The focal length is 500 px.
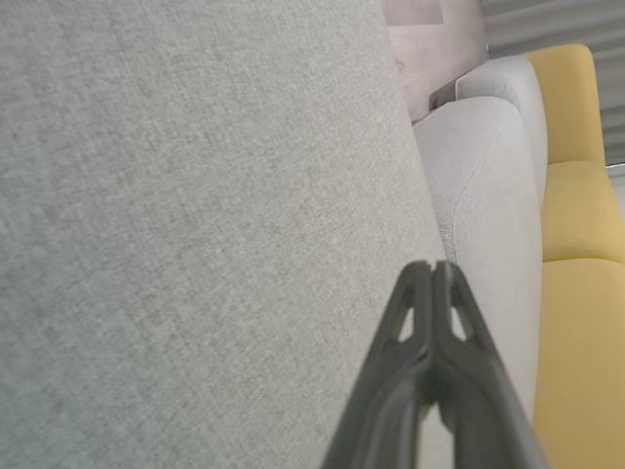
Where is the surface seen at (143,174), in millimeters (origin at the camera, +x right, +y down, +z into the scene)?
(-45, -16, 149)

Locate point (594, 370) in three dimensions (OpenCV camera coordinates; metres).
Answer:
(0.655, 0.324, 1.055)

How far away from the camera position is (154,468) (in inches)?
5.52

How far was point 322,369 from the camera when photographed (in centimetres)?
20.7

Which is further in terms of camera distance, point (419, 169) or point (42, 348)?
point (419, 169)

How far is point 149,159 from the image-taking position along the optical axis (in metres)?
0.151

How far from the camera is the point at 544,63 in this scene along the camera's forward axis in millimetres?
2522

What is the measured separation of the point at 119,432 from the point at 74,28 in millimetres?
101

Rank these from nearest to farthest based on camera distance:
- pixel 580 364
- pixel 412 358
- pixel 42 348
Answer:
pixel 412 358 < pixel 42 348 < pixel 580 364

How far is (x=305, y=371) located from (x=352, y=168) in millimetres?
108

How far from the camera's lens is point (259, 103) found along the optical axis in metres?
0.197

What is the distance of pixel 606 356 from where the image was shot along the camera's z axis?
3.574 feet

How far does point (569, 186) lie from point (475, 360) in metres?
2.416

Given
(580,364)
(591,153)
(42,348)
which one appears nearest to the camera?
(42,348)

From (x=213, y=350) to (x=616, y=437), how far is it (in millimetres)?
1004

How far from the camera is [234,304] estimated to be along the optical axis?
0.561ft

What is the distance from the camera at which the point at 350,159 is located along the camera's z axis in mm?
256

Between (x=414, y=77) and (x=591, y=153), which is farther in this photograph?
(x=591, y=153)

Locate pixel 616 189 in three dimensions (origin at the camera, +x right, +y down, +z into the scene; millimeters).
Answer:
(1906, -289, 2820)

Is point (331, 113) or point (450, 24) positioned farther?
point (450, 24)

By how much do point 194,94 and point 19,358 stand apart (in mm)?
90

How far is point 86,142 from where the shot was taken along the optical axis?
0.449 ft

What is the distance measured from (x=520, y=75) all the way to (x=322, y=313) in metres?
1.947
